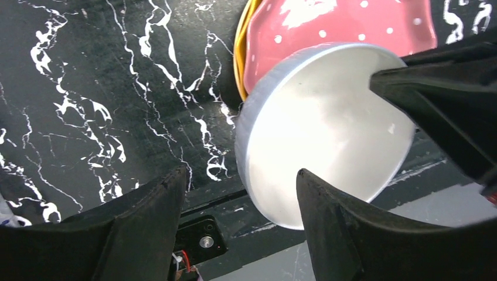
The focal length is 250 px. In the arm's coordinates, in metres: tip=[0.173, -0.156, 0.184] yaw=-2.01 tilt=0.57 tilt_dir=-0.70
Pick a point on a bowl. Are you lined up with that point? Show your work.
Bowl: pixel (322, 134)
Going straight down, the gripper lands at: (239, 173)
Offset right in the picture ≈ 0.067 m
Offset up in the picture ≈ 0.010 m
Picture right, in the arm's axes = (cos(yaw), sin(yaw)) = (cos(-2.01), sin(-2.01)) = (-0.425, -0.905)
Picture up, in the arm's axes = (-sin(yaw), cos(yaw)) = (0.905, -0.425)
Move = offset right × picture right + offset up × picture up = 0.067 × (-0.425, -0.905) + 0.010 × (0.905, -0.425) = (-0.019, -0.065) m
New position = tip + move = (0.173, -0.156) + (-0.019, -0.065) = (0.154, -0.221) m
Distance to move = √((-0.019)² + (-0.065)²) = 0.068 m
Lined up (within 0.02 m)? 0.068 ≥ 0.02, so no
